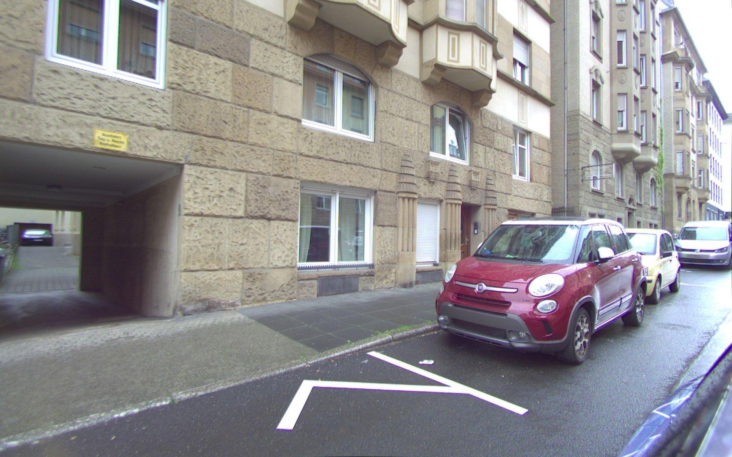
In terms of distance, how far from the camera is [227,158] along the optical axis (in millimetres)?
6289

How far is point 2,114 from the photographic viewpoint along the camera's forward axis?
4.52 metres

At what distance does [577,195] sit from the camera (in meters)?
16.7

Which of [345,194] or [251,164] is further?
[345,194]

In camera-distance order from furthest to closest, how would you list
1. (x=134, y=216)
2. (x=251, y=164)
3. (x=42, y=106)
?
(x=134, y=216)
(x=251, y=164)
(x=42, y=106)

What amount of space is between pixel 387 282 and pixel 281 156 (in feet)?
12.1

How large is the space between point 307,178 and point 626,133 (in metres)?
19.2

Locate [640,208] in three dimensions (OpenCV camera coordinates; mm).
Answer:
(16446, -888, 22301)

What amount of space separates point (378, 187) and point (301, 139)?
2.14 m

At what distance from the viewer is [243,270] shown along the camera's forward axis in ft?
21.3

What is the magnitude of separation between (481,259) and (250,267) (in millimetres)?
3852

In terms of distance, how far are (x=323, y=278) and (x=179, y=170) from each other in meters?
3.25

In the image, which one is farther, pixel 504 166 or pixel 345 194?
pixel 504 166

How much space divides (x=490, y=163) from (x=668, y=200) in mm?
26829

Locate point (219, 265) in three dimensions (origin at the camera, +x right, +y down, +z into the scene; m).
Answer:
(-2.32, 0.65, 6.18)

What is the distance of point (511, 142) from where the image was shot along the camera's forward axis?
12532 mm

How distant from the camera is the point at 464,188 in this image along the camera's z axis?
421 inches

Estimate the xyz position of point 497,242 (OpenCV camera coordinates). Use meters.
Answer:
(2.08, 0.28, 5.78)

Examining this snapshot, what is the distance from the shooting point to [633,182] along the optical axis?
21497 mm

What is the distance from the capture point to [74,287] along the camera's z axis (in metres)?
13.0

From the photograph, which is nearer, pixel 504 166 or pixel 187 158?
pixel 187 158

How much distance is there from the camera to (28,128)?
4.67 m

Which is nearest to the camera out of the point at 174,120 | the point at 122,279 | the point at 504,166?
the point at 174,120
